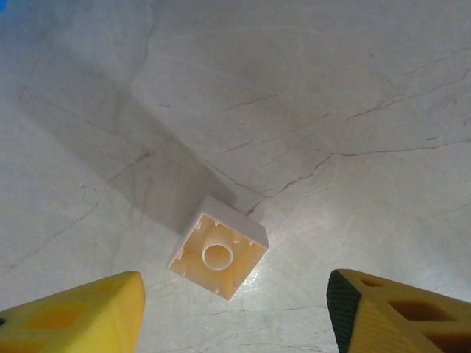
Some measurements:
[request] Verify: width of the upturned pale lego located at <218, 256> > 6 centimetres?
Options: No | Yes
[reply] No
